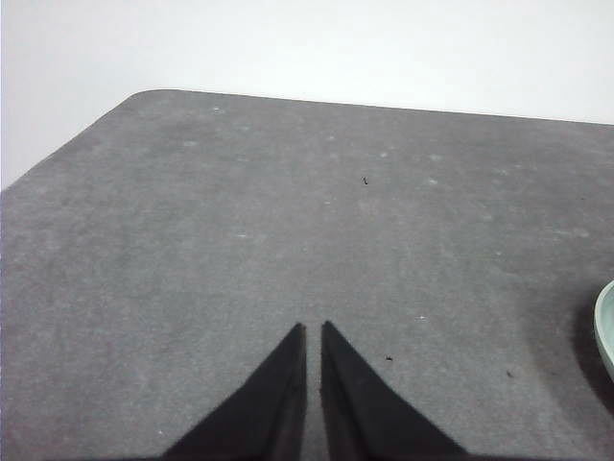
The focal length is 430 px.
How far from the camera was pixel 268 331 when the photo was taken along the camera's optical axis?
0.28 meters

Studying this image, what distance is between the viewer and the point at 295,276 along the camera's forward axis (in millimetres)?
329

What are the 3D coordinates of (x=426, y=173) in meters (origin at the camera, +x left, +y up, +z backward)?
(-0.129, 0.067, -0.502)

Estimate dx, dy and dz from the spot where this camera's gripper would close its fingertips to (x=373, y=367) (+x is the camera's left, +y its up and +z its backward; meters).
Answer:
(-0.035, -0.052, -0.139)

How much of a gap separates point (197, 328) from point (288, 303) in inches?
2.47

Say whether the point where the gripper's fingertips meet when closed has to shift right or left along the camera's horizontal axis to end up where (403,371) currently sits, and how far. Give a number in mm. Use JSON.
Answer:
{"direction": "right", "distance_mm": 52}

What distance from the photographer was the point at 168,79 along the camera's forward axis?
0.69 m

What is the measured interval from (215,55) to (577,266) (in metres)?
0.56

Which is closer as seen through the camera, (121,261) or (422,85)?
(121,261)

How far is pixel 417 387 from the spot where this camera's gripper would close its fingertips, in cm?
15.4

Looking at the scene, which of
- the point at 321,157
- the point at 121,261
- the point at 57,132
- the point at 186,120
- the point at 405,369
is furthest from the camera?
the point at 57,132

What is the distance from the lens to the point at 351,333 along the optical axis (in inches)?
11.19

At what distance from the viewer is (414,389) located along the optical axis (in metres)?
0.25

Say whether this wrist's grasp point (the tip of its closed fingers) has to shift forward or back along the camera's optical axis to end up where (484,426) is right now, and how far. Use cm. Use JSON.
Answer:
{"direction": "forward", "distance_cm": 11.1}

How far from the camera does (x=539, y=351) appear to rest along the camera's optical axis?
28.4 centimetres

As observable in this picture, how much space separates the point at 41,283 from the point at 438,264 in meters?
0.29

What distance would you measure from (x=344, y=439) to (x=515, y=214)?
15.96 inches

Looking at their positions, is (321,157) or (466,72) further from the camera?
(466,72)

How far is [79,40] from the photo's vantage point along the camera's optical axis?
2.159 feet

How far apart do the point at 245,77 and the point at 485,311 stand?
0.53 meters

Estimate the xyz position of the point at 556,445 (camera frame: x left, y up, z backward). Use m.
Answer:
(-0.127, -0.112, -0.228)

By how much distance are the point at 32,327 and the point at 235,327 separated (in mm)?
124

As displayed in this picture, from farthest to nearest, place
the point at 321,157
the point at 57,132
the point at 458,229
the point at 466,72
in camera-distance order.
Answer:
the point at 57,132, the point at 466,72, the point at 321,157, the point at 458,229

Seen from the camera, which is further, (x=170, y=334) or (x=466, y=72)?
(x=466, y=72)

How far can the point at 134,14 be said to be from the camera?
0.64 metres

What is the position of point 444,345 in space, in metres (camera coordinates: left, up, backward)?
(-0.084, -0.074, -0.282)

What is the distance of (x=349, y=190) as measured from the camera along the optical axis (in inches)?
17.85
